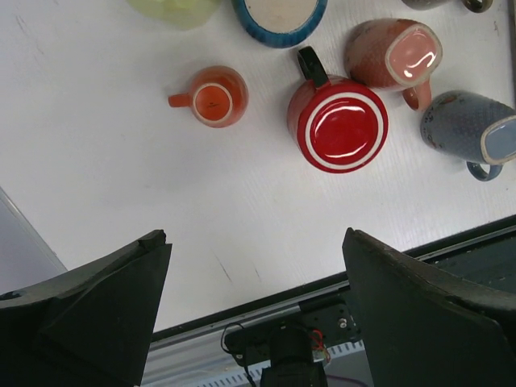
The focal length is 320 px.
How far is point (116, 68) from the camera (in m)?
0.338
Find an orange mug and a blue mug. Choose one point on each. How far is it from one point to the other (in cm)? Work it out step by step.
Orange mug: at (218, 96), depth ≈ 29.8 cm
Blue mug: at (278, 23), depth ≈ 26.5 cm
Gap in the image plane ≈ 7.5 cm
Depth gap = 29.8 - 26.5 = 3.3 cm
Distance = √(gap in the image plane² + depth gap²) = √(7.5² + 3.3²) = 8.2 cm
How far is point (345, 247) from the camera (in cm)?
14.6
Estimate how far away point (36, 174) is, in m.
0.388
